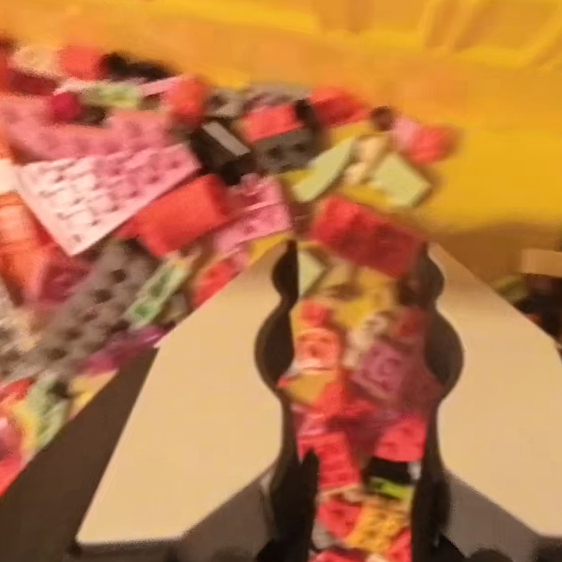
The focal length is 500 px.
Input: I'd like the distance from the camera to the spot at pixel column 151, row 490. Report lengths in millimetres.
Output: 72
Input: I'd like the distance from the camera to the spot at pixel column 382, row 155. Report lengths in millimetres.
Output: 159
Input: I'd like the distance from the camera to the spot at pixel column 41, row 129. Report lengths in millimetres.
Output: 161
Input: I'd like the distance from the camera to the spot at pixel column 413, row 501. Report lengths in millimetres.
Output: 169
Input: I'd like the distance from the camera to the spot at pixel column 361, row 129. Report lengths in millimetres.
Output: 160
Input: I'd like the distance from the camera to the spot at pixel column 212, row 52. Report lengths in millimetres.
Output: 144
